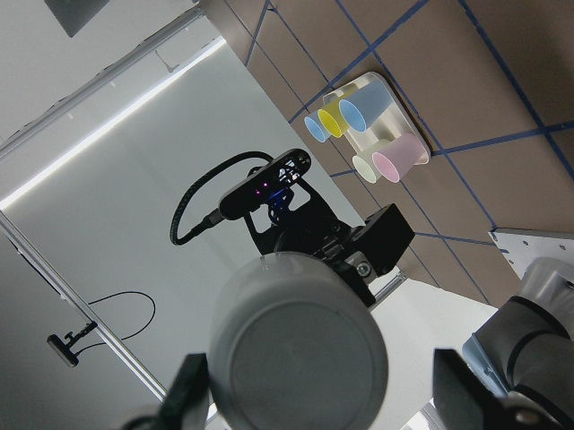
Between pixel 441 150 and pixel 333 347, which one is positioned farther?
pixel 441 150

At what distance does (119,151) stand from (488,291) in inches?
81.08

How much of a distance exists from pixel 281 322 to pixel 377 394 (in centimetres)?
4.1

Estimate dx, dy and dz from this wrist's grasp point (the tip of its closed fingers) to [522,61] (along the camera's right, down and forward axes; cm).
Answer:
(28.2, -25.1, 36.2)

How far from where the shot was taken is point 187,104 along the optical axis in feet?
8.057

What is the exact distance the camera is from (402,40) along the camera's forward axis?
2.241ft

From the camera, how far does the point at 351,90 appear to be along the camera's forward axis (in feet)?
3.018

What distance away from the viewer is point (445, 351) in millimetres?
140

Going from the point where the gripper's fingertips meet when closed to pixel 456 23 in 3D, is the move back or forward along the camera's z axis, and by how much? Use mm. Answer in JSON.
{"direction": "forward", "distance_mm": 407}

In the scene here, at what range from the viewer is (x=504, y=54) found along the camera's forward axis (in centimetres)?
53.8

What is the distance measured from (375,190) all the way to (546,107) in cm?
70.3

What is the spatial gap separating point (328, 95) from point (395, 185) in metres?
0.290

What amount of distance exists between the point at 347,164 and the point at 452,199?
42.9 cm

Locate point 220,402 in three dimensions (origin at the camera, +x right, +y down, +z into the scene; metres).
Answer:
(-0.022, 0.059, 0.132)

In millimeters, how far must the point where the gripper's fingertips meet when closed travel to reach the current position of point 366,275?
88

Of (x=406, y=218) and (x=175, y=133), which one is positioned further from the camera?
(x=175, y=133)

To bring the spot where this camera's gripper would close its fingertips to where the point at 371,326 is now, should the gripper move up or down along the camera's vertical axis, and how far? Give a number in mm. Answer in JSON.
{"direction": "up", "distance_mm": 20}

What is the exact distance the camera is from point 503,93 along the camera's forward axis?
0.585 meters

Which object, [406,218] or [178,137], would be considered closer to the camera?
[406,218]

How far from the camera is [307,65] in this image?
103.6 cm

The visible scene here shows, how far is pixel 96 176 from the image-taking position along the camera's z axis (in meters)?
2.369

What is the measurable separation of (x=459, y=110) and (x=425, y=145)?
152 mm

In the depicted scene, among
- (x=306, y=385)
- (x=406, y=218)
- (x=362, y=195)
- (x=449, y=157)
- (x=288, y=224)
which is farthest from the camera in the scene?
(x=362, y=195)

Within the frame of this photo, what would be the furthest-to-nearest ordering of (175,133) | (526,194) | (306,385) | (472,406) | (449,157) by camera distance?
(175,133), (449,157), (526,194), (306,385), (472,406)

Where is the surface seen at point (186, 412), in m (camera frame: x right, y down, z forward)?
(-0.027, 0.052, 0.110)

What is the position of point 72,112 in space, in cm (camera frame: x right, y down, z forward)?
(-70.5, -33.5, 135.5)

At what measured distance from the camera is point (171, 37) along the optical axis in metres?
1.373
